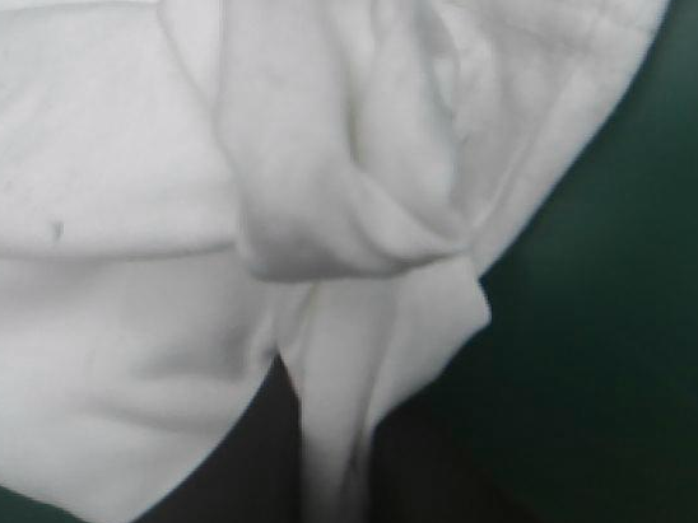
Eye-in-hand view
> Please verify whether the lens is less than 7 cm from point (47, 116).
No
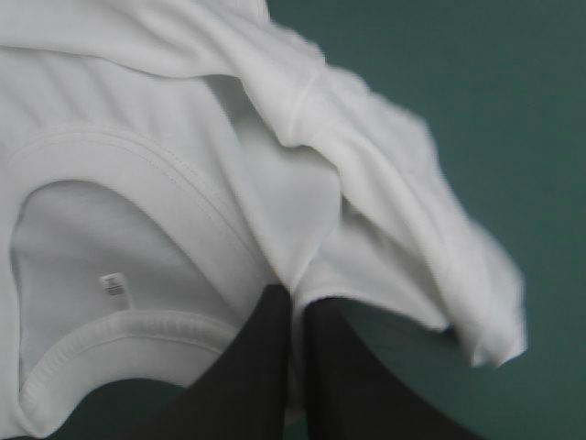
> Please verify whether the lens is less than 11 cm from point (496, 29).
No
